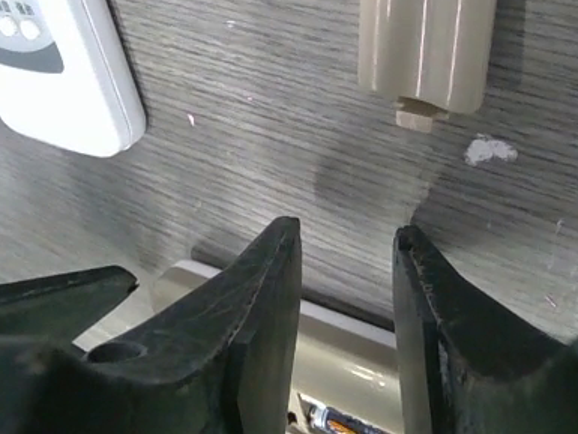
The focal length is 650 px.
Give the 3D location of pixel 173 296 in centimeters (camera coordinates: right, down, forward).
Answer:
(-3.4, 2.4, 20.5)

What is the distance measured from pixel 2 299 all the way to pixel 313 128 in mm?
128

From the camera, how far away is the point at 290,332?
0.134m

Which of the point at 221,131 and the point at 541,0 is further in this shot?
the point at 221,131

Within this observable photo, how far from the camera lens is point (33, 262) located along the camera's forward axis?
31.1 cm

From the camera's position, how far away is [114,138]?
17.7 centimetres

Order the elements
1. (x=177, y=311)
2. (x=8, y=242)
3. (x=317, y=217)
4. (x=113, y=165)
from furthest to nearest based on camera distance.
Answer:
(x=8, y=242) → (x=113, y=165) → (x=317, y=217) → (x=177, y=311)

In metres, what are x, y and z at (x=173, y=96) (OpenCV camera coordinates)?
(-0.030, -0.032, 0.173)

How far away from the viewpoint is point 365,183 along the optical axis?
0.487 feet

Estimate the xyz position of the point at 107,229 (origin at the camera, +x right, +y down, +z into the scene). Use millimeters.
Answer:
(-65, 4, 244)

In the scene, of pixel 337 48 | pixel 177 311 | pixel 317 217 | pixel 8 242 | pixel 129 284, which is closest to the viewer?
pixel 177 311

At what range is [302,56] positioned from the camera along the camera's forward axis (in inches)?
5.39

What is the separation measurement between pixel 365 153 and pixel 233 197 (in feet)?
0.173

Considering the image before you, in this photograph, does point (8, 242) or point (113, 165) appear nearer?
point (113, 165)

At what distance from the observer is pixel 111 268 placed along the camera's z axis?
9.43 inches

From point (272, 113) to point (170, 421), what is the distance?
0.108 meters

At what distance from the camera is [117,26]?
0.169 meters

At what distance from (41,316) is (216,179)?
8.8 centimetres

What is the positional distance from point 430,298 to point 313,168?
6.7 cm

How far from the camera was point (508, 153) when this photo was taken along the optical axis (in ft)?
0.393

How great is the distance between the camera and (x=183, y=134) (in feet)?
0.591

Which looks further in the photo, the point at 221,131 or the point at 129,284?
the point at 129,284
